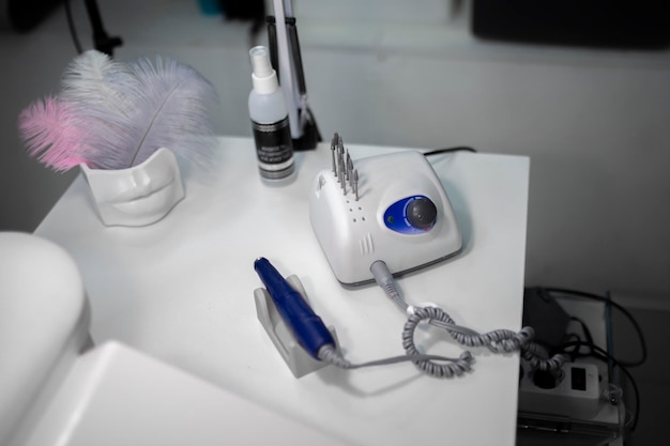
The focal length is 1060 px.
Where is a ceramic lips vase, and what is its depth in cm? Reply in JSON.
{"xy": [136, 190], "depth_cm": 121.3}
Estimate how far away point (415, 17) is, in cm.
150.7
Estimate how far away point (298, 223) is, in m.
1.260
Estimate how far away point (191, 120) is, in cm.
124.9
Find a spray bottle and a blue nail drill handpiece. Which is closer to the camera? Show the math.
Spray bottle: pixel (270, 119), depth ~ 123.4 cm
Blue nail drill handpiece: pixel (294, 310), depth ~ 108.4 cm
Comparison: 108.4 < 123.4
Answer: blue nail drill handpiece
